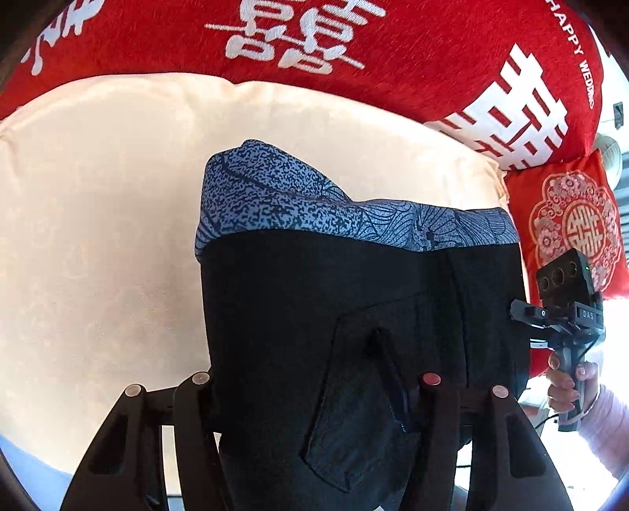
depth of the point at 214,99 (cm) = 21.8
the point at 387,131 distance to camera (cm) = 29.3
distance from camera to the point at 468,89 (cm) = 23.5
